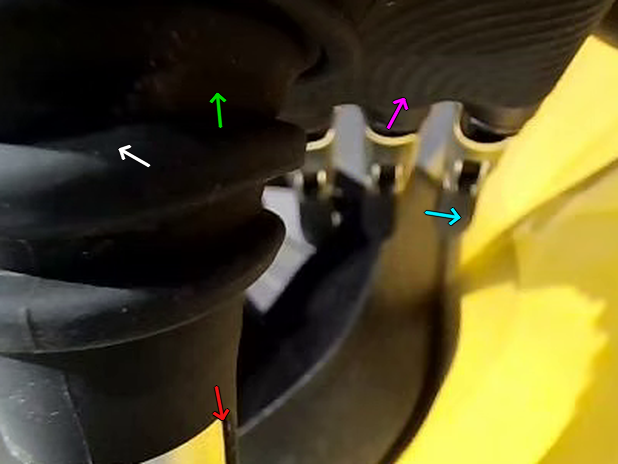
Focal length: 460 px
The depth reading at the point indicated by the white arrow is 5.4 cm.
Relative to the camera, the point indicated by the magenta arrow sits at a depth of 9.5 cm.
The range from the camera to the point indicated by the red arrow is 8.6 cm.
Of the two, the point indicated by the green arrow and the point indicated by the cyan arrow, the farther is the point indicated by the cyan arrow.
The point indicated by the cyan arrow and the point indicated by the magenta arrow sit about 7.3 cm from each other.
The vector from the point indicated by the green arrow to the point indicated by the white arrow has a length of 1.4 cm.
